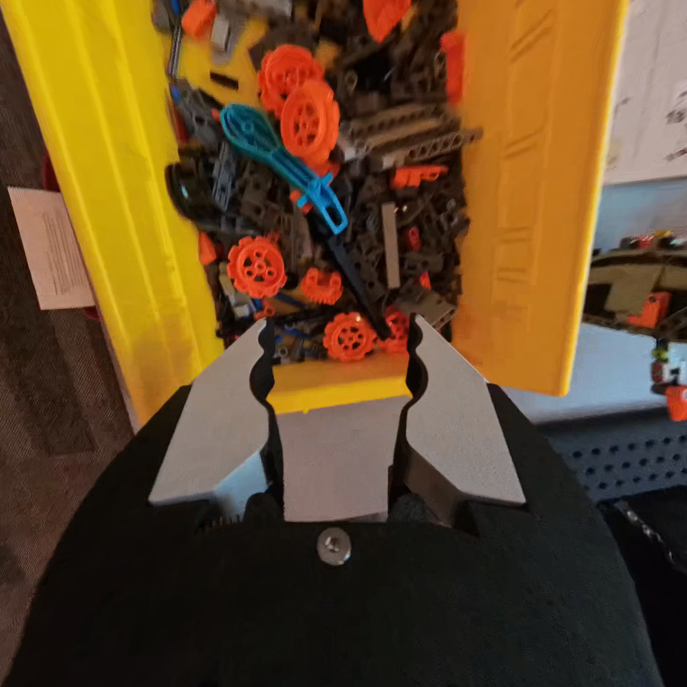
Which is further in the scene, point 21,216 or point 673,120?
point 21,216

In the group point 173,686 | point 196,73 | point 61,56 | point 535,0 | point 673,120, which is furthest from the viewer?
point 673,120

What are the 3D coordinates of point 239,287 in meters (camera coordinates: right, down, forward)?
(-0.069, -0.037, 0.190)

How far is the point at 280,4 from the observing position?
0.520 ft

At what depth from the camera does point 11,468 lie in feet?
3.05

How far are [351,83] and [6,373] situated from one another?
4.028ft

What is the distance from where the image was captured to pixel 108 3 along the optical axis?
0.407ft

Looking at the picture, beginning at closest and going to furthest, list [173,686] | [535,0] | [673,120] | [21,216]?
[173,686] < [535,0] < [673,120] < [21,216]

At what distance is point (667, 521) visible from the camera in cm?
36.3

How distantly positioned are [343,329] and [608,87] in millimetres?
174

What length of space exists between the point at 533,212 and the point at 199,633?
0.667 feet

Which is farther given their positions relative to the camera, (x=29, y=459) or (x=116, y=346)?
(x=29, y=459)

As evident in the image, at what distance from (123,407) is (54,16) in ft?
3.57

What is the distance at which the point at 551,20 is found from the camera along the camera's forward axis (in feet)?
0.44

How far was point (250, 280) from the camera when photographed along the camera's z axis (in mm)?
192

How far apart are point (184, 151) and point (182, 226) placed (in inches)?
1.78

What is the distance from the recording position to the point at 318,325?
0.22 metres

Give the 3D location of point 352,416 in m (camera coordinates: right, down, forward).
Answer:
(0.008, 0.066, 0.263)

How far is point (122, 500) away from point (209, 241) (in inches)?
6.68

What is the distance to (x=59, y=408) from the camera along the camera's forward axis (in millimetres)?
903

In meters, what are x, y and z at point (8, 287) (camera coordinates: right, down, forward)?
(-0.917, -0.154, 0.790)

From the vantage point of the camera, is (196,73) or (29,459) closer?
(196,73)

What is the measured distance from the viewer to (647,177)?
22.9cm
